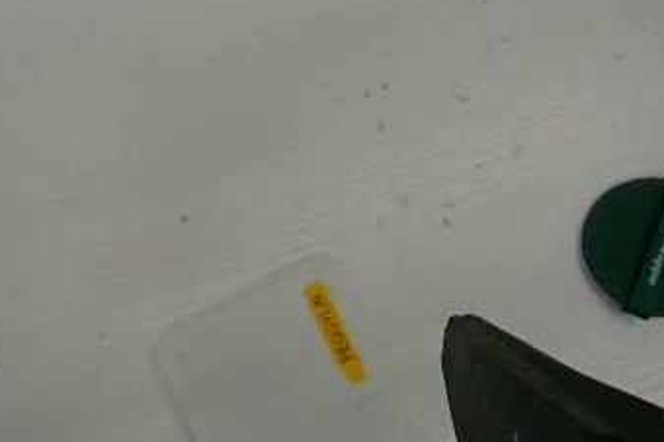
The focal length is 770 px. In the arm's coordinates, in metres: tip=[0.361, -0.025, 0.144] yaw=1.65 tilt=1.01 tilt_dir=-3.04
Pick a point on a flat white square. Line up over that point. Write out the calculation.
Flat white square: at (276, 403)
Where the gripper would land: (245, 338)
Error right in the image ≈ 0.011 m
Error up in the image ≈ -0.024 m
Image right, in the arm's axes = (cos(yaw), sin(yaw)) = (cos(1.65), sin(1.65)) = (-0.079, 0.997)
Image up, in the arm's axes = (-sin(yaw), cos(yaw)) = (-0.997, -0.079)
Move = error right · image right + error up · image up = 0.011 · (-0.079, 0.997) + (-0.024) · (-0.997, -0.079) = (0.023, 0.013) m
Target = tip + move = (0.361, -0.025) + (0.023, 0.013) = (0.384, -0.012) m
Distance to move = √(0.023² + 0.013²) = 0.026 m
Lined up before the move (within 0.02 m)? 0.026 ≥ 0.02, so no
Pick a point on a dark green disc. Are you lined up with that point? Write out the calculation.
Dark green disc: at (657, 249)
Where the gripper would land: (245, 338)
Error right in the image ≈ 0.152 m
Error up in the image ≈ 0.031 m
Image right, in the arm's axes = (cos(yaw), sin(yaw)) = (cos(1.65), sin(1.65)) = (-0.079, 0.997)
Image up, in the arm's axes = (-sin(yaw), cos(yaw)) = (-0.997, -0.079)
Move = error right · image right + error up · image up = 0.152 · (-0.079, 0.997) + 0.031 · (-0.997, -0.079) = (-0.043, 0.149) m
Target = tip + move = (0.361, -0.025) + (-0.043, 0.149) = (0.318, 0.124) m
Distance to move = √((-0.043)² + 0.149²) = 0.155 m
Lined up (within 0.02 m)? 0.155 ≥ 0.02, so no
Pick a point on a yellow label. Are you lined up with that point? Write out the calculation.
Yellow label: at (334, 329)
Where the gripper would land: (245, 338)
Error right in the image ≈ 0.032 m
Error up in the image ≈ 0.003 m
Image right, in the arm's axes = (cos(yaw), sin(yaw)) = (cos(1.65), sin(1.65)) = (-0.079, 0.997)
Image up, in the arm's axes = (-sin(yaw), cos(yaw)) = (-0.997, -0.079)
Move = error right · image right + error up · image up = 0.032 · (-0.079, 0.997) + 0.003 · (-0.997, -0.079) = (-0.006, 0.032) m
Target = tip + move = (0.361, -0.025) + (-0.006, 0.032) = (0.355, 0.007) m
Distance to move = √((-0.006)² + 0.032²) = 0.033 m
Lined up (within 0.02 m)? 0.033 ≥ 0.02, so no
